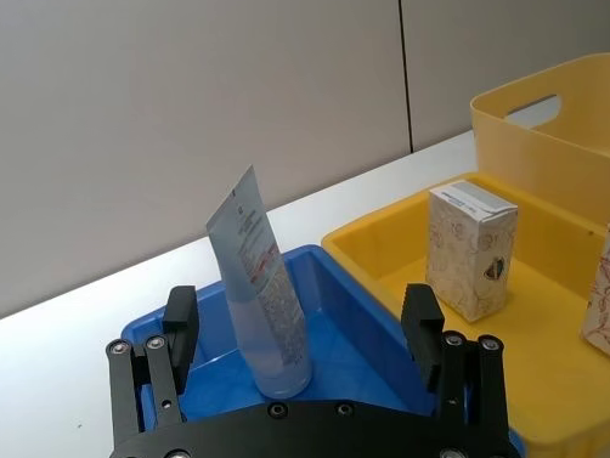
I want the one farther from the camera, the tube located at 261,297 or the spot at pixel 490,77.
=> the spot at pixel 490,77
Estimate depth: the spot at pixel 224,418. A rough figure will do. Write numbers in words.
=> five inches
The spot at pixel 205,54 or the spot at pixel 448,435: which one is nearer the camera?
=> the spot at pixel 448,435
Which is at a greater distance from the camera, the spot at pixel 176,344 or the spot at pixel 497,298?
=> the spot at pixel 497,298
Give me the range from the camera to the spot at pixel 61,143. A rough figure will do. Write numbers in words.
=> seventeen inches
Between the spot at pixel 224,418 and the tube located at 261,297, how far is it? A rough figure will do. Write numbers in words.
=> six inches
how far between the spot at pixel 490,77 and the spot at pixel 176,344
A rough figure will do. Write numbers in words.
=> twenty-five inches
